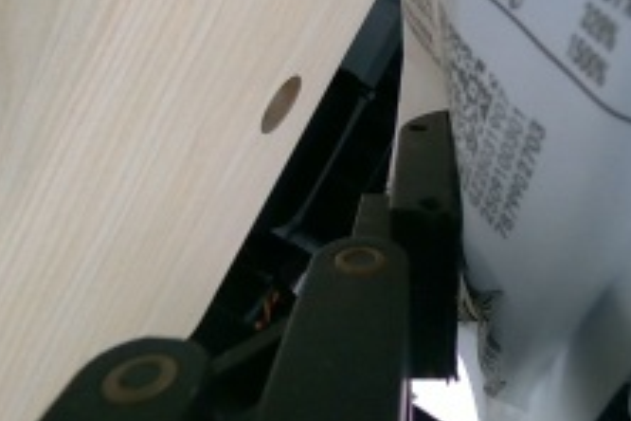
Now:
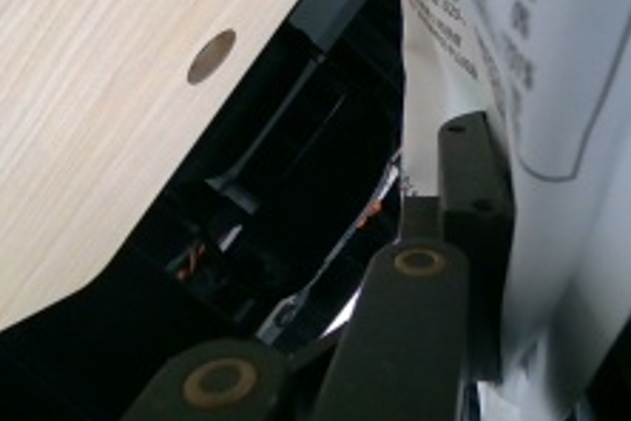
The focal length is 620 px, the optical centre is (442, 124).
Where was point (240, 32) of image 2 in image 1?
[304, 77]
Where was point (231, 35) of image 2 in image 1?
[297, 81]
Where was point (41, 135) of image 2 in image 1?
[137, 199]
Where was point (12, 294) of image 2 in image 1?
hidden
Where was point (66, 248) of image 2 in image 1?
[163, 310]
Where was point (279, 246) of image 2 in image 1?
hidden
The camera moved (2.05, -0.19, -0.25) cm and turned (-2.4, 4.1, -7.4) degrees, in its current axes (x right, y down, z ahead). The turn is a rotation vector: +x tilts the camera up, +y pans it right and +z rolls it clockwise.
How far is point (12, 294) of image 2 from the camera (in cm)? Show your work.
Same point in image 1: hidden, so can't triangulate
Estimated depth ≈ 42.5 cm
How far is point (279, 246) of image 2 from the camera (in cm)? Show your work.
Same point in image 1: hidden, so can't triangulate
Estimated depth ≈ 138.3 cm
